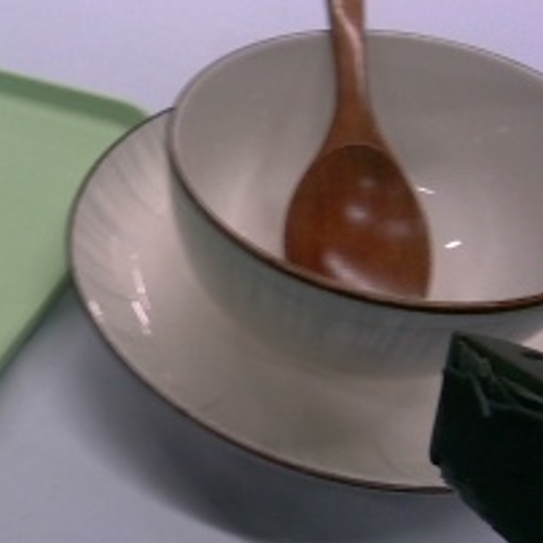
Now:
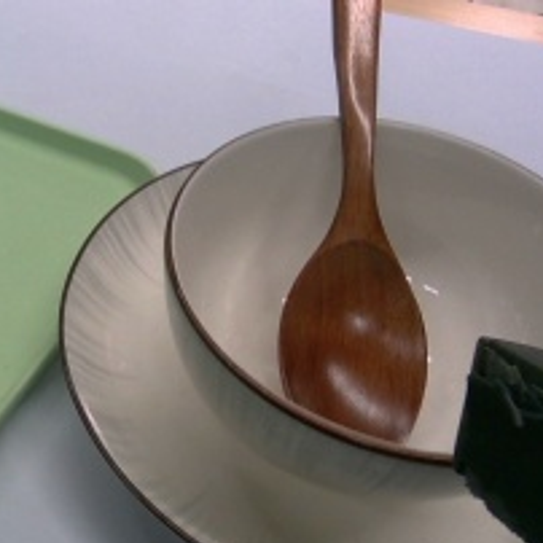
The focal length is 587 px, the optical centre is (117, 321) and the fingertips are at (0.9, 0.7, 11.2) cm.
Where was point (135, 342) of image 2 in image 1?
[141, 267]
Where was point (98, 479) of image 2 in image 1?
[110, 395]
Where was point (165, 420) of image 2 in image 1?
[177, 337]
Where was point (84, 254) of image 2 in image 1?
[87, 186]
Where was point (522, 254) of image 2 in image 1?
[517, 146]
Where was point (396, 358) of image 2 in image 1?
[400, 250]
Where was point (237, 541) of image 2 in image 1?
[255, 437]
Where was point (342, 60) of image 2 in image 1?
out of view
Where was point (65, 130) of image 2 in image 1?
[57, 83]
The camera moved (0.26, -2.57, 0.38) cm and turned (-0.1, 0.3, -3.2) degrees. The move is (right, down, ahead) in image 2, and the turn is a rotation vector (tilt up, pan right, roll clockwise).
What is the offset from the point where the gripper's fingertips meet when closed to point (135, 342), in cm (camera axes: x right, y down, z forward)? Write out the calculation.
Match in image 1: (141, 267)
Lens distortion: small
Corrected for the turn = (141, 267) rotated by (0.1, -0.3, 3.2) degrees = (141, 267)
Disparity in y = 267 − 342 = -75 px
Pixels from centre = 267 − 321 = -54 px
Depth = (focal length × move down − pixels from centre × move ahead) ÷ disparity = (587 × (-2.57) − (-54) × 0.38) ÷ (-75) = (-1508.59 − (-20.52)) ÷ (-75) = -1488.07 ÷ (-75) = 19.8 cm
Right of the camera = (x − centre x) × depth ÷ focal length = (135 − 117) × 19.8 ÷ 587 = 0.6 cm
Down from the camera = (y − centre y) × depth ÷ focal length = (342 − 321) × 19.8 ÷ 587 = 0.7 cm
From the fingertips = (right, down, depth) − fingertips = (0.6, 0.7, 19.8) − (0.9, 0.7, 11.2) = (-0.3, 0.0, 8.6) cm
Between the fingers? no
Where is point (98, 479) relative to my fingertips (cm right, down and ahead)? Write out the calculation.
Match in image 1: (110, 395)
Lens distortion: small
Corrected for the turn = (110, 395) rotated by (0.1, -0.3, 3.2) degrees = (103, 393)
Disparity in y = 393 − 479 = -86 px
Pixels from centre = 393 − 321 = 72 px
Depth = (focal length × move down − pixels from centre × move ahead) ÷ disparity = (587 × (-2.57) − 72 × 0.38) ÷ (-86) = (-1508.59 − 27.36) ÷ (-86) = -1535.95 ÷ (-86) = 17.9 cm
Right of the camera = (x − centre x) × depth ÷ focal length = (98 − 117) × 17.9 ÷ 587 = -0.6 cm
Down from the camera = (y − centre y) × depth ÷ focal length = (479 − 321) × 17.9 ÷ 587 = 4.8 cm
From the fingertips = (right, down, depth) − fingertips = (-0.6, 4.8, 17.9) − (0.9, 0.7, 11.2) = (-1.5, 4.1, 6.7) cm
Between the fingers? no
